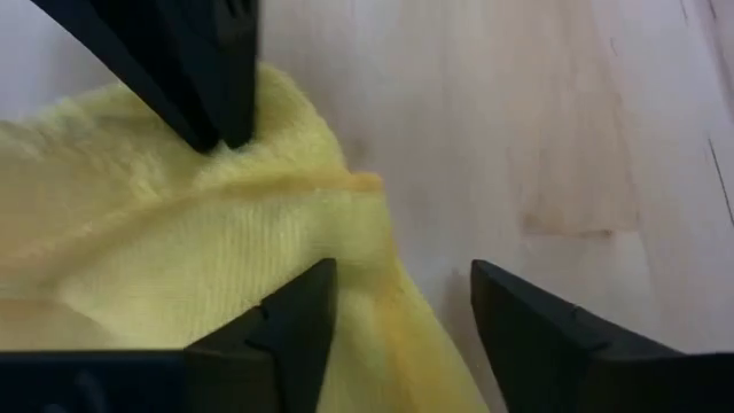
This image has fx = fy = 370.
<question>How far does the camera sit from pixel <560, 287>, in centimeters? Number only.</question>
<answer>12.2</answer>
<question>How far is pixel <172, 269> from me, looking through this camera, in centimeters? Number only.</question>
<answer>10.4</answer>
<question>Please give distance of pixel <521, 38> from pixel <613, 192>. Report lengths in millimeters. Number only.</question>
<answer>69</answer>
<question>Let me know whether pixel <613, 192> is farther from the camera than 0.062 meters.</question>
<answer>yes</answer>
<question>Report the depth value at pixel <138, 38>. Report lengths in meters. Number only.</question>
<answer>0.094</answer>
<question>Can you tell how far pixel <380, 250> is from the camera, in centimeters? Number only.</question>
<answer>10.9</answer>
